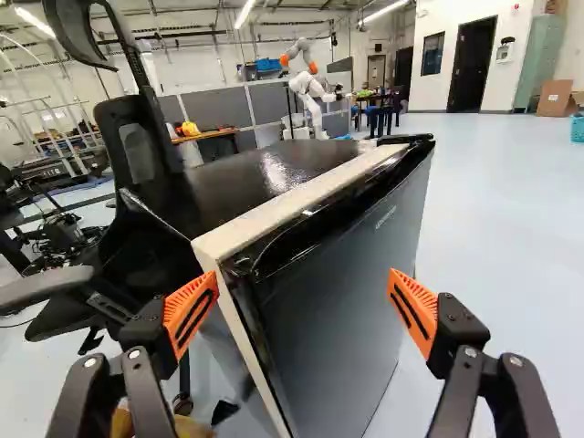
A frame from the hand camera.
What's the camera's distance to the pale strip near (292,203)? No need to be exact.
The depth is 24 cm.
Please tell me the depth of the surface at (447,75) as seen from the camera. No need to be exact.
I'd estimate 579 cm.
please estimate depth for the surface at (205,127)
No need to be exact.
About 257 cm from the camera.
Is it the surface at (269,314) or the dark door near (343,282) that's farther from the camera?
The dark door near (343,282) sits farther back.
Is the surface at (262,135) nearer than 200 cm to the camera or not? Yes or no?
no
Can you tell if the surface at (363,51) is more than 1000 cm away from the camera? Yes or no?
no
